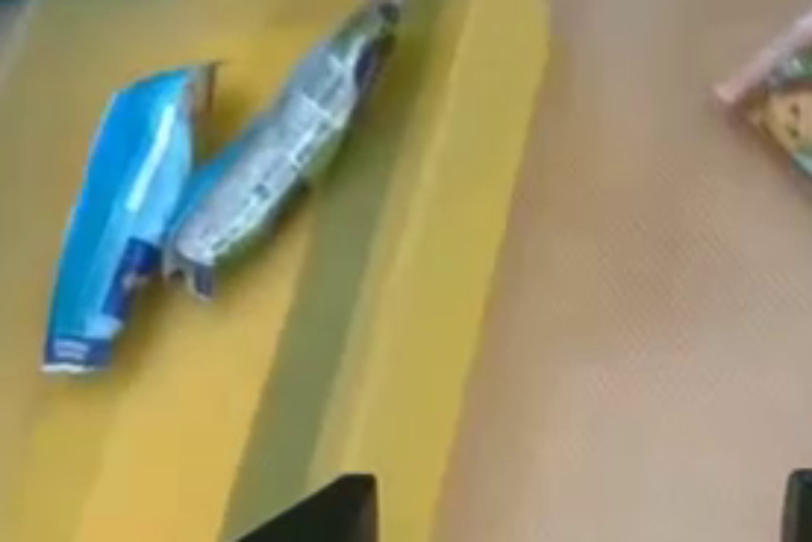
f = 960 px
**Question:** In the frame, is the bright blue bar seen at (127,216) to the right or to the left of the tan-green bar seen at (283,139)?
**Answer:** left

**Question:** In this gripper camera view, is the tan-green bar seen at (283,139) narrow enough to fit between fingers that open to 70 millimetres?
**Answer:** Yes.

